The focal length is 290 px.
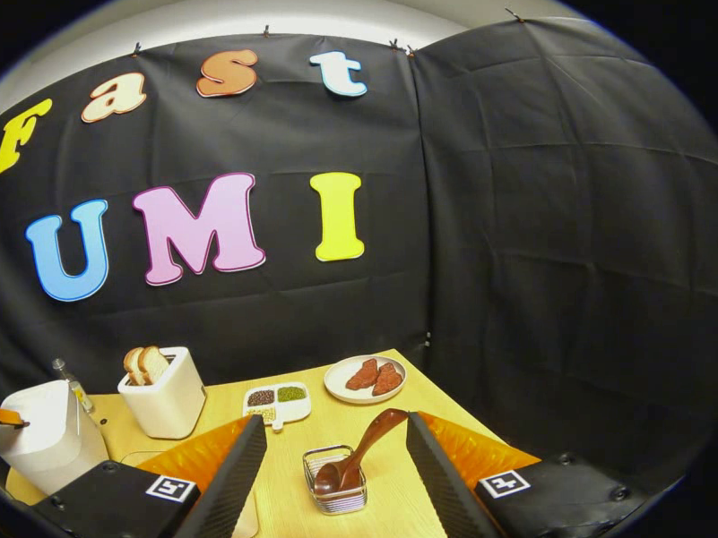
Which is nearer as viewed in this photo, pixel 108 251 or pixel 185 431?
pixel 185 431

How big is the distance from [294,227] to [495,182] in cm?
68.6

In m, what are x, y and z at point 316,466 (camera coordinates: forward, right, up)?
(0.312, -0.053, -0.315)

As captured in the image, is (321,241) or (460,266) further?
(460,266)

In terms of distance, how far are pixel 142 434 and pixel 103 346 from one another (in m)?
0.37

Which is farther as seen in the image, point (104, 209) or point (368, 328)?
point (368, 328)

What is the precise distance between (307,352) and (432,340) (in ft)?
1.65

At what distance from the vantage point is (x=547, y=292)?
29.15 inches

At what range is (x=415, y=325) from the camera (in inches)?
41.90

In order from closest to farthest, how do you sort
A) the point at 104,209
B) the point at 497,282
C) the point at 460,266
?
the point at 104,209
the point at 497,282
the point at 460,266

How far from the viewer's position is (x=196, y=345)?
718mm

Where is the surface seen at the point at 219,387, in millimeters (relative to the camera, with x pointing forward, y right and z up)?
(651, -375, -360)

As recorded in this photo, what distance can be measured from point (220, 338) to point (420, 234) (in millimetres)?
794

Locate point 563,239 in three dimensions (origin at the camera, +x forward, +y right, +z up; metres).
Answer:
(0.698, 0.613, 0.114)

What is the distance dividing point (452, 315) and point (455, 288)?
0.372ft

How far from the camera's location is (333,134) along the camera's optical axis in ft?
2.88

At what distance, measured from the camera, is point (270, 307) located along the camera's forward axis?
81.0 cm

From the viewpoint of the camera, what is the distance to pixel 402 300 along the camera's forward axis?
1024 mm

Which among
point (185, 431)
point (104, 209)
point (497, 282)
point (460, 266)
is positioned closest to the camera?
point (185, 431)

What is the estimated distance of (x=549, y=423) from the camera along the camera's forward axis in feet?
2.17

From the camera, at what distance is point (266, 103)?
0.77 meters

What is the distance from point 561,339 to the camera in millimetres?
691

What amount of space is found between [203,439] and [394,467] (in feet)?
1.36
